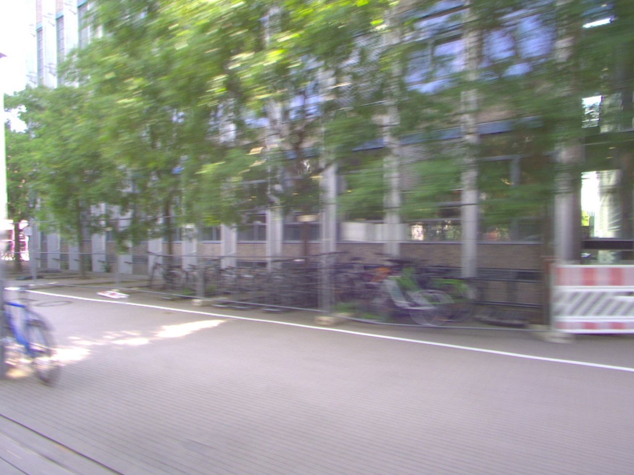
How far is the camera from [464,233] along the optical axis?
534 inches

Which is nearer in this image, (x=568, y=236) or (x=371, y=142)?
(x=371, y=142)

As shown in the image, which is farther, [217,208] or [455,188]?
[217,208]

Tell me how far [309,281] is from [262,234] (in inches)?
375

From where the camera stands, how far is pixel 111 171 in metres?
9.88

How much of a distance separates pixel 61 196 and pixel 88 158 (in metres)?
1.33

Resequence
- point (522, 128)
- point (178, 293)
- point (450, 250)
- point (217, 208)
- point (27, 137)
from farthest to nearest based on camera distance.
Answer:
point (27, 137) → point (450, 250) → point (178, 293) → point (217, 208) → point (522, 128)

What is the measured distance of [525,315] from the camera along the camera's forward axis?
7741mm

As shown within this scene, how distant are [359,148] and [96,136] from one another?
13.9 feet

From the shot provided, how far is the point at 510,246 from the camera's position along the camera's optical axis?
1279cm

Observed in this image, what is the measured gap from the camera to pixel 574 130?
4430 mm

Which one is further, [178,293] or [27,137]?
[27,137]

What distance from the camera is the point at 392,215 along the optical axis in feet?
15.7

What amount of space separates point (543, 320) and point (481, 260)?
243 inches

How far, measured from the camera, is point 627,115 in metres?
4.64

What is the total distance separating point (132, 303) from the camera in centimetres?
934

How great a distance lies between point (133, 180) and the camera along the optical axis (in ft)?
34.4

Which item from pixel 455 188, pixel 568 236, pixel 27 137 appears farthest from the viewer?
pixel 27 137

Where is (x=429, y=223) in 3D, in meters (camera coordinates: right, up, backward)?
(1.25, 0.15, -4.51)

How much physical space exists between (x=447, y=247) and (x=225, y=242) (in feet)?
32.9

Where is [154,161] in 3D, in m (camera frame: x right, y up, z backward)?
(-3.16, 1.43, -8.15)

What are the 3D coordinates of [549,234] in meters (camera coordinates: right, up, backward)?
(4.15, 0.05, -7.21)

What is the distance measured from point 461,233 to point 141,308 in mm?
10025
